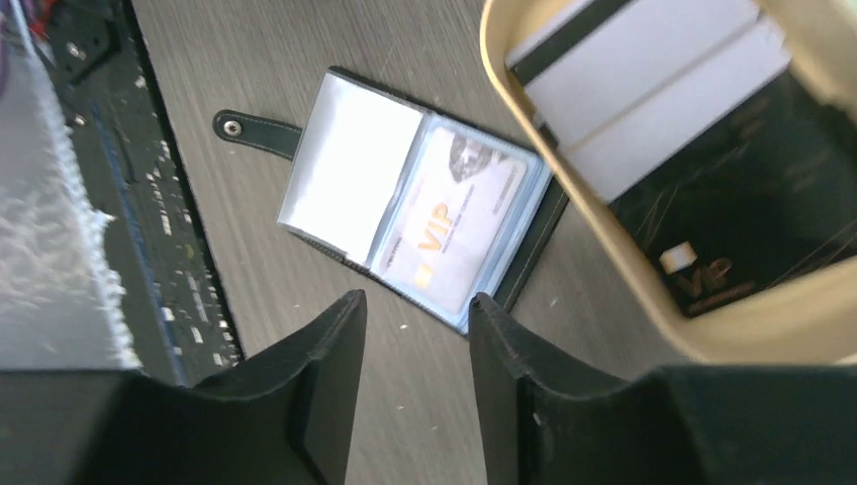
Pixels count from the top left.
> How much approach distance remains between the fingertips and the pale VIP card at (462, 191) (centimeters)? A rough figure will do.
roughly 8 cm
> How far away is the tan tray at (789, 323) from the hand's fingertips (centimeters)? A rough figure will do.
roughly 15 cm
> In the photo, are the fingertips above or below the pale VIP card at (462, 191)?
below
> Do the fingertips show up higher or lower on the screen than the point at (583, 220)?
lower
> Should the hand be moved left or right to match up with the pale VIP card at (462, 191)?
right
